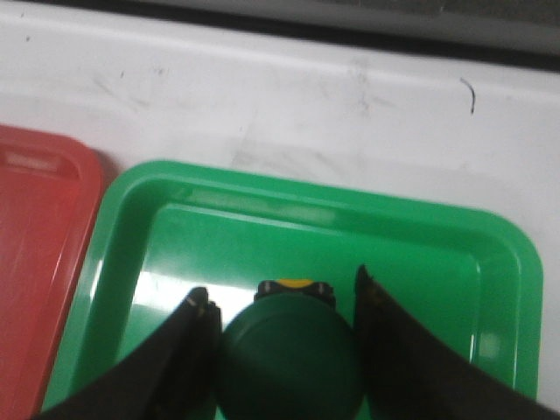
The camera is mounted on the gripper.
Input: What is the distance between the camera and the spot at (332, 156)?
Output: approx. 0.294 meters
Input: When you look at this photo, can you tell me which of the two, the spot at (463, 347) or the spot at (392, 338), is positioned farther away from the camera that took it?
Output: the spot at (463, 347)
Input: Is it the spot at (265, 368) or the spot at (379, 247) that's farther from the camera?
Output: the spot at (379, 247)
Input: Is the spot at (347, 17) less than 0.4 meters away from where the picture was taken? Yes or no?
Output: yes
